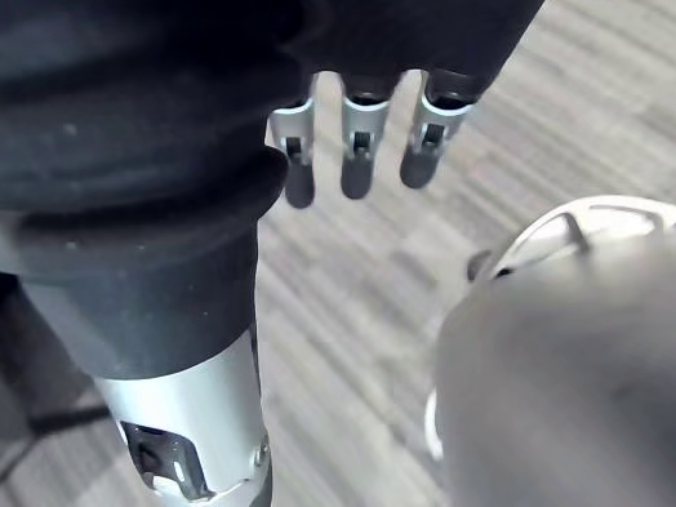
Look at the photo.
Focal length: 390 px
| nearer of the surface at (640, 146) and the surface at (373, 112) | the surface at (373, 112) |
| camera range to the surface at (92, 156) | 4.2 cm |
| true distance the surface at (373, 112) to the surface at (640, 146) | 58.4 cm |
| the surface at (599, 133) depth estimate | 55.6 cm |
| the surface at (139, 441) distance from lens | 8.0 cm |
